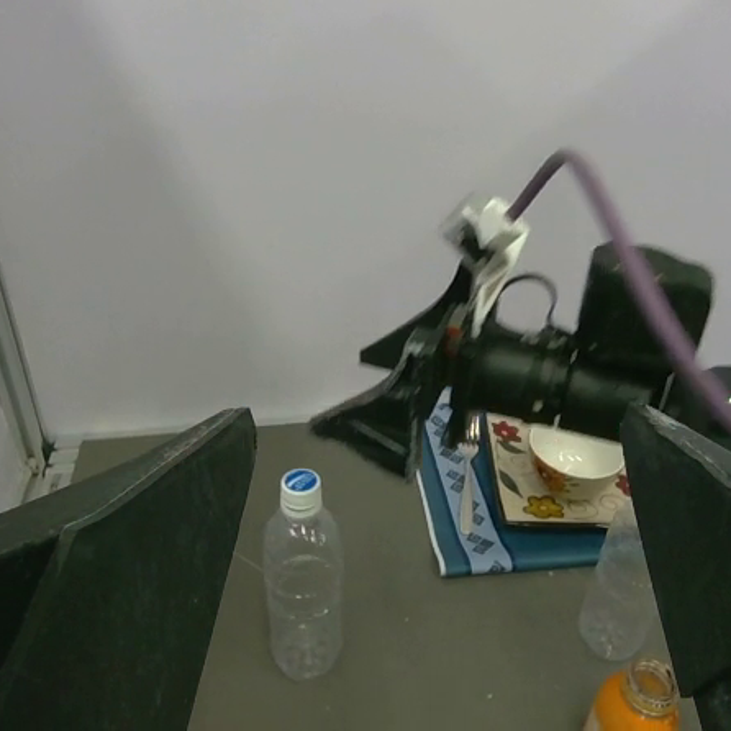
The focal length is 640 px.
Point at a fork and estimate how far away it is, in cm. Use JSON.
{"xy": [467, 485], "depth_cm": 79.6}
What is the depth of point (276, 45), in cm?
66.9
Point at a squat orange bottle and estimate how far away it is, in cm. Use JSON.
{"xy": [636, 699], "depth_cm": 47.7}
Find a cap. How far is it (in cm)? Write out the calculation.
Position in the image: (300, 484)
Edge pixels: (301, 469), (301, 517)
Apparent size = 517 − 469 = 48 px
Real size ≈ 3.5 cm
Depth = focal length × real size / apparent size = 640 × 3.5 / 48 = 46.7 cm
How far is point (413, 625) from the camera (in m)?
0.63
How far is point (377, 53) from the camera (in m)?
0.70
